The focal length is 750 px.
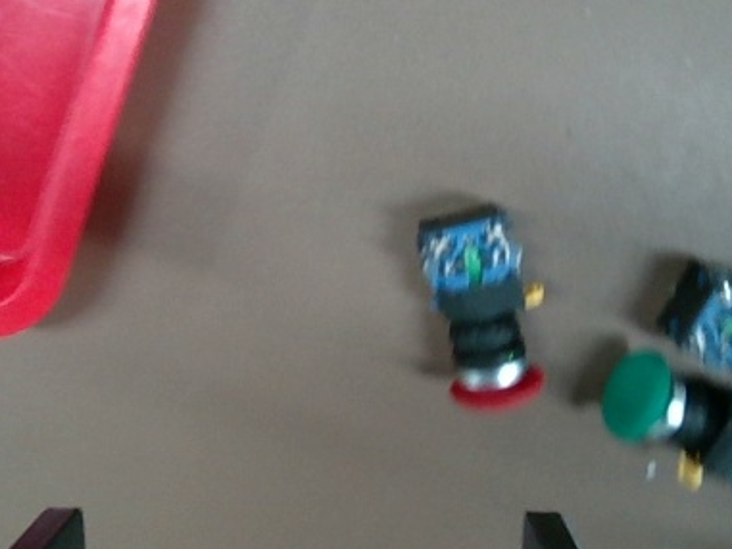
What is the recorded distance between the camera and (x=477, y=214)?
0.291m

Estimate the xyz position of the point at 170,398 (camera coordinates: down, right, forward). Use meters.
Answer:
(0.055, -0.086, 0.326)

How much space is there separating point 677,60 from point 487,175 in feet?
0.276

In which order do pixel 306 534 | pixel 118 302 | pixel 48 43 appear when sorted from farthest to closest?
pixel 306 534
pixel 118 302
pixel 48 43

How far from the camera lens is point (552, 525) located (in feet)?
0.465

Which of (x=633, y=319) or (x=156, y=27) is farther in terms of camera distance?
(x=633, y=319)

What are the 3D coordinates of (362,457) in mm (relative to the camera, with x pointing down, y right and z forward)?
(83, -2, 336)

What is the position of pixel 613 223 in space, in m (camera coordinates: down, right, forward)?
(-0.021, 0.101, 0.306)

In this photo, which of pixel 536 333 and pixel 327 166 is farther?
pixel 536 333

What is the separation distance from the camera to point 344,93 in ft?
0.948

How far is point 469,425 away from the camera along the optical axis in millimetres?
332

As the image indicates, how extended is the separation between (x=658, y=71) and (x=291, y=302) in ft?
0.564

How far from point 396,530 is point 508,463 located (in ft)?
0.201

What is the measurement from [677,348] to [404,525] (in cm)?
14.6

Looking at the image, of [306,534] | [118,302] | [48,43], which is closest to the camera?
[48,43]

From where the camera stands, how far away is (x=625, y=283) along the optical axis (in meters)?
0.313

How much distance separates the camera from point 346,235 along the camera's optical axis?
306 mm

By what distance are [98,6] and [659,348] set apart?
0.267 m

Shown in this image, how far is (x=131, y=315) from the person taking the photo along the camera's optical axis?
314mm

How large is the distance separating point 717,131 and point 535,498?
0.178 metres

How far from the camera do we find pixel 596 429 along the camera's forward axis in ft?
1.094

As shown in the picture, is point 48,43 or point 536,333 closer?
point 48,43

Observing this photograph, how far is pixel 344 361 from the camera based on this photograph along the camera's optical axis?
322mm
